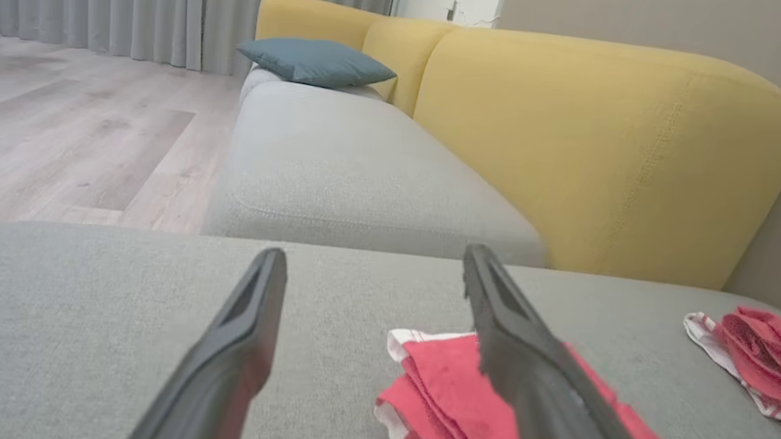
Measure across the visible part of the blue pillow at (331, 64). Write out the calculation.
Actual span: about 64.7 cm
Endpoints: (237, 49), (395, 75)
Apparent span = sqrt((395 - 237)^2 + (75 - 49)^2) = 160 px
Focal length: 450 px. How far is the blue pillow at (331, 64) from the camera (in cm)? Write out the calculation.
Distance from the camera = focal length * actual span / apparent span = 450 * 64.7 / 160 = 182.0 cm
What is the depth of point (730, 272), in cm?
78.4
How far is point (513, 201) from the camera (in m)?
0.963
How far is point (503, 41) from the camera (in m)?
1.189
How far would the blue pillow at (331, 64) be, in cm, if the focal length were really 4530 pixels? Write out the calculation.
Distance from the camera = focal length * actual span / apparent span = 4530 * 64.7 / 160 = 1831.8 cm
